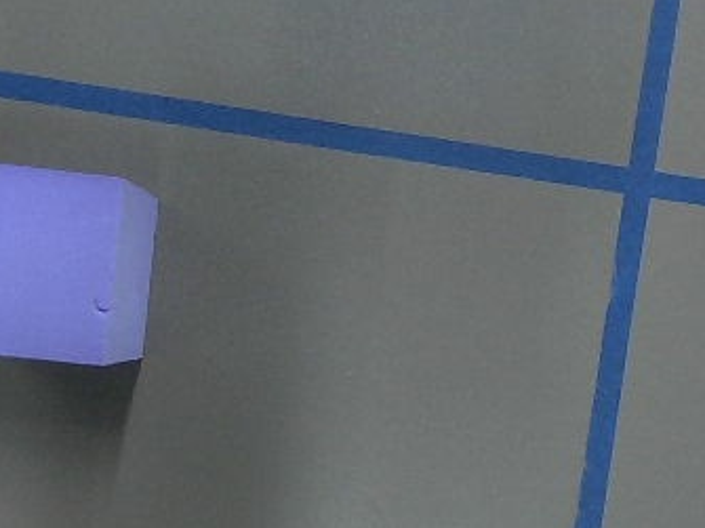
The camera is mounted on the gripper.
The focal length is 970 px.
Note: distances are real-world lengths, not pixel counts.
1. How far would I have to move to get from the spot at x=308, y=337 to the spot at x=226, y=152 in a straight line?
3.0 inches
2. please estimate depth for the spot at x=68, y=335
12.1 inches
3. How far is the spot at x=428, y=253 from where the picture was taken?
14.6 inches
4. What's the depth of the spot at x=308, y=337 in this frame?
14.5 inches
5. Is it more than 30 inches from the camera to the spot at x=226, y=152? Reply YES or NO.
NO
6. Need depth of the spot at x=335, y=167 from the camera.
14.6 inches
